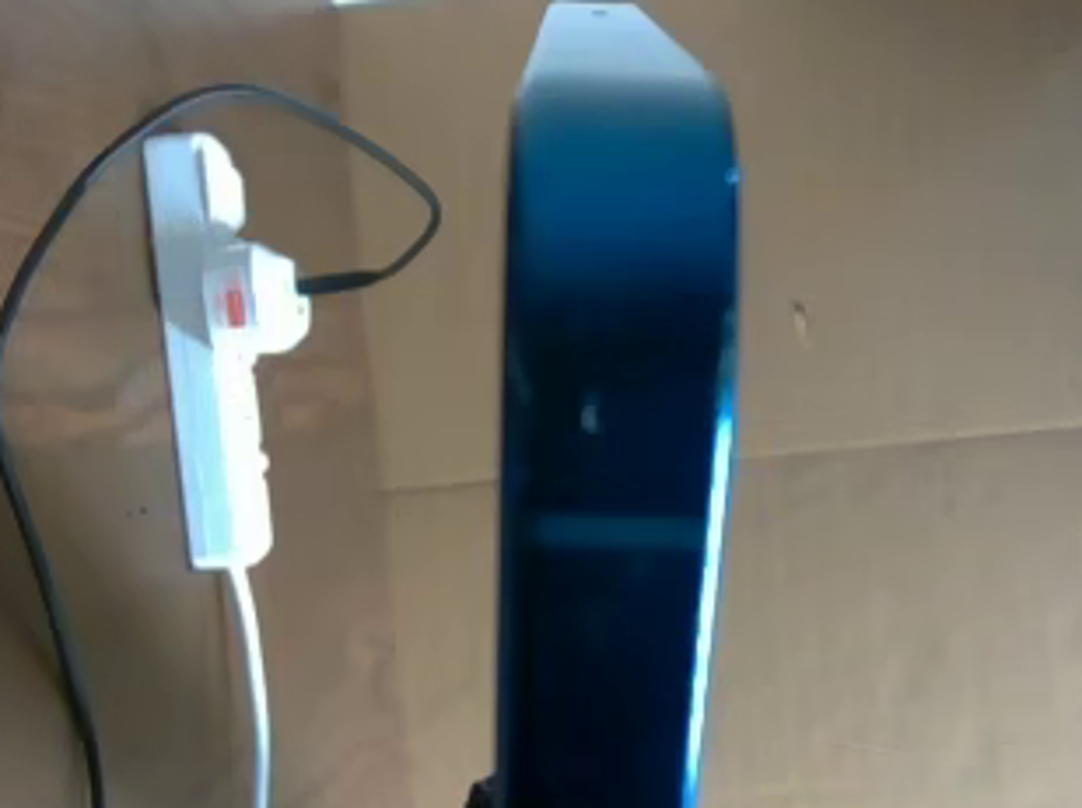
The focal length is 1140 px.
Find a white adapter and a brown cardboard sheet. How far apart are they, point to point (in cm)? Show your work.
White adapter: at (232, 306), depth ≈ 52.3 cm
Brown cardboard sheet: at (1027, 683), depth ≈ 93.3 cm
Difference in the image plane ≈ 58.6 cm
Depth difference = 93.3 - 52.3 = 41.0 cm
Straight-line distance = sqrt(difference in the image plane^2 + depth difference^2) = sqrt(58.6^2 + 41.0^2) = 71.5 cm
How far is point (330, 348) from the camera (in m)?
0.851
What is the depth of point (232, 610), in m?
0.599
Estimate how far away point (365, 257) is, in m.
0.971
